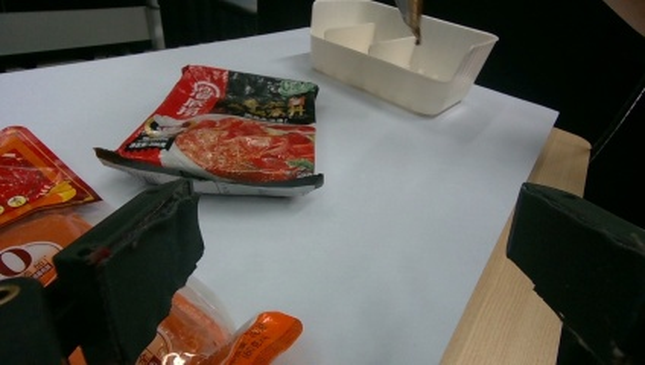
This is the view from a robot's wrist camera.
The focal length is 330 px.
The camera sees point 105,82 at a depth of 377 millimeters.
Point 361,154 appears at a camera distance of 328 millimeters.
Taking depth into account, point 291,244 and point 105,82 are 316 millimeters apart.
